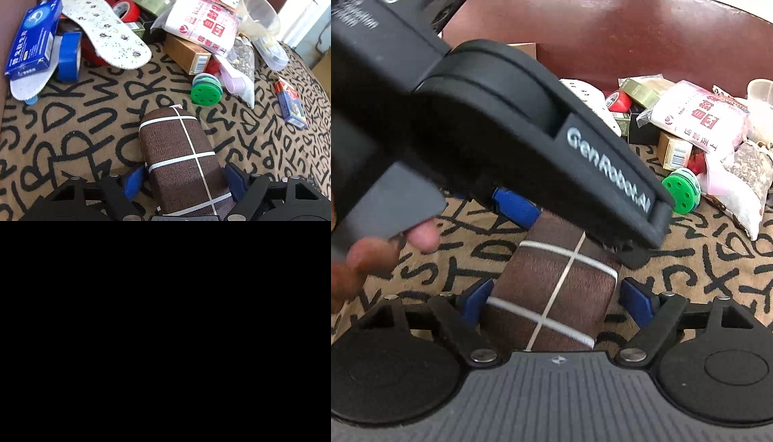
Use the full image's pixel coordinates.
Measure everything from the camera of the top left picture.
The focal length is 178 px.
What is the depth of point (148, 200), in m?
0.142
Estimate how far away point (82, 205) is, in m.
0.063
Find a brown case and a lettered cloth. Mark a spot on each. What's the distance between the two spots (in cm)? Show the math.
Brown case: pixel (179, 156), depth ≈ 13.4 cm
Lettered cloth: pixel (70, 134), depth ≈ 14.3 cm
Gap across the image ≈ 10.5 cm
Depth gap = 14.3 − 13.4 = 0.9 cm
Distance = √(gap across the image² + depth gap²) = √(10.5² + 0.9²) = 10.5 cm
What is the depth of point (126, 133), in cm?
16.7
